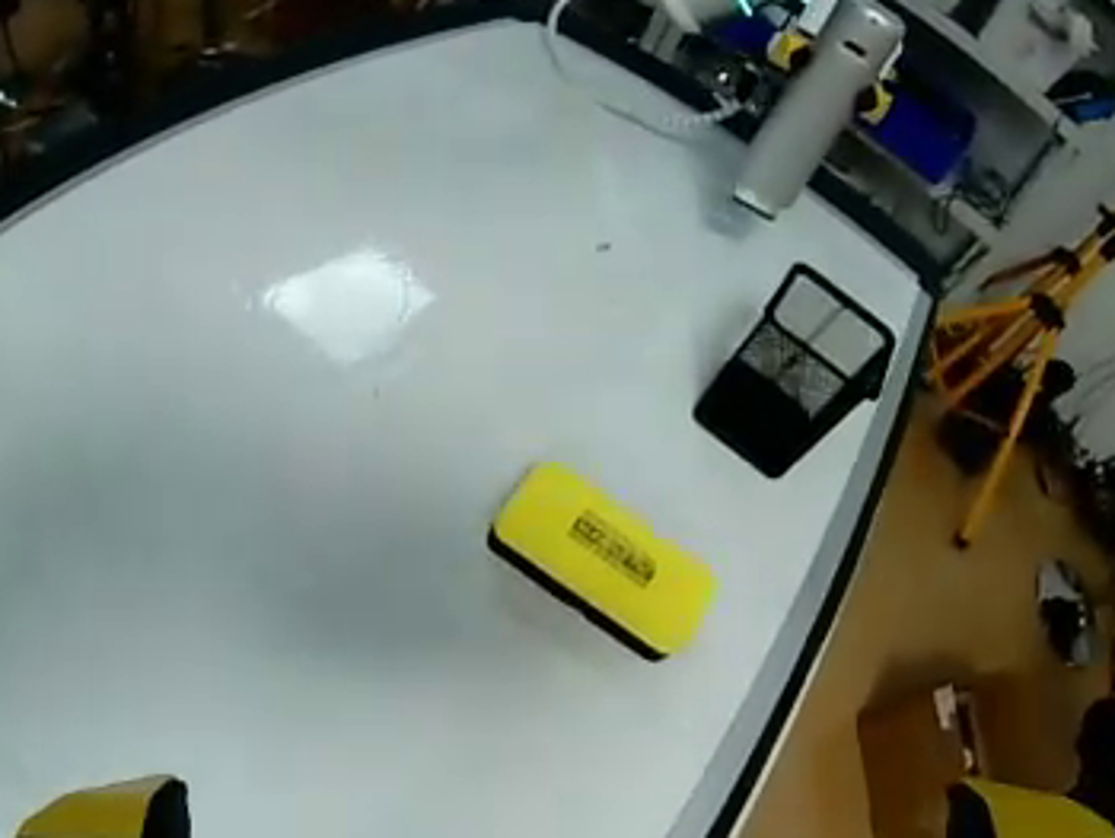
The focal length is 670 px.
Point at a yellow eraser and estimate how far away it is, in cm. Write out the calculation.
Location: (562, 533)
Endpoints: (514, 497), (695, 627)
Span in pixels = √((695 − 514)² + (627 − 497)²) = 223 px
True span ≈ 10.7 cm
Depth = focal length × true span ÷ span in pixels = 670 × 10.7 ÷ 223 = 32.1 cm
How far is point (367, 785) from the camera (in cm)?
25.8
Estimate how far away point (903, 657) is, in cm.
138.4
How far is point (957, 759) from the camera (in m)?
1.005
